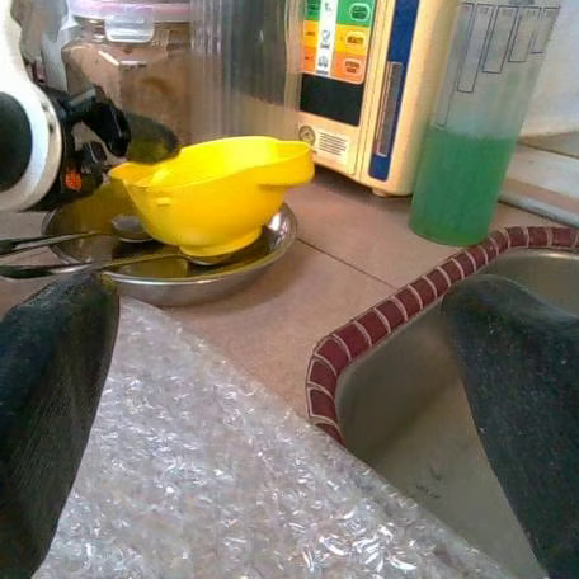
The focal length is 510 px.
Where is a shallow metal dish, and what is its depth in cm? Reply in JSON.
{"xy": [174, 281], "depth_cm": 27.0}
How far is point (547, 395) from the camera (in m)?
0.069
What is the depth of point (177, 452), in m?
0.186
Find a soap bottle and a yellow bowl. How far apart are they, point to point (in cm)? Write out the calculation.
Soap bottle: at (507, 13), depth ≈ 29.6 cm
Yellow bowl: at (206, 201), depth ≈ 28.5 cm
Difference across the image ≈ 20.8 cm
Depth difference = 29.6 − 28.5 = 1.1 cm
Straight-line distance = √(difference across the image² + depth difference²) = √(20.8² + 1.1²) = 20.8 cm
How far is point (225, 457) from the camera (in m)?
0.184
